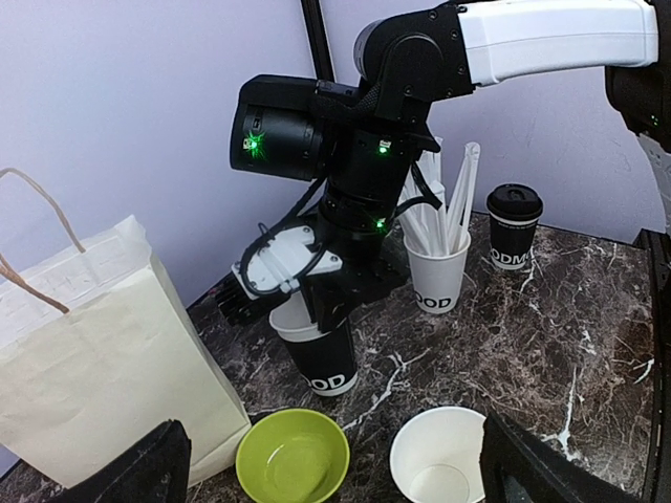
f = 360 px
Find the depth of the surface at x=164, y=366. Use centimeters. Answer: 24.8 centimeters.
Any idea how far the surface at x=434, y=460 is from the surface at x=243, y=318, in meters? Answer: 0.233 meters.
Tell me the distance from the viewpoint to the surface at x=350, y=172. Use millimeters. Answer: 238 millimeters.
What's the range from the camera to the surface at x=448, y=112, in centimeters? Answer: 67.9 centimeters.
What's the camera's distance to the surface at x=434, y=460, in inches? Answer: 11.9 inches.
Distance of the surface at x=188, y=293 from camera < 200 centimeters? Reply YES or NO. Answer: YES.
